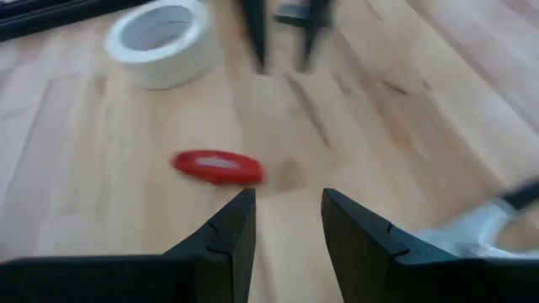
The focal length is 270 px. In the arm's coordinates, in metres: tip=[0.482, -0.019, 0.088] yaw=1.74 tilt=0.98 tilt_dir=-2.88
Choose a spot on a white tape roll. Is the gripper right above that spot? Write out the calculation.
White tape roll: at (162, 30)
Going straight down, the gripper lands at: (307, 260)
Error right in the picture ≈ -0.145 m
Error up in the picture ≈ 0.252 m
Picture right, in the arm's axes = (cos(yaw), sin(yaw)) = (cos(1.74), sin(1.74)) = (-0.168, 0.986)
Picture up, in the arm's axes = (-sin(yaw), cos(yaw)) = (-0.986, -0.168)
Move = error right · picture right + error up · picture up = -0.145 · (-0.168, 0.986) + 0.252 · (-0.986, -0.168) = (-0.224, -0.185) m
Target = tip + move = (0.482, -0.019) + (-0.224, -0.185) = (0.258, -0.204) m
Distance to move = √((-0.224)² + (-0.185)²) = 0.291 m
Lined up (within 0.02 m)? 0.291 ≥ 0.02, so no
